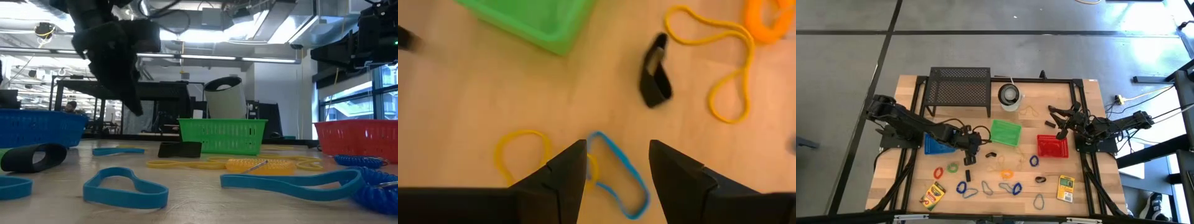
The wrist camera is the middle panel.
From the fingertips, the distance to the black clip at column 654, row 74 comes to 82 millimetres.
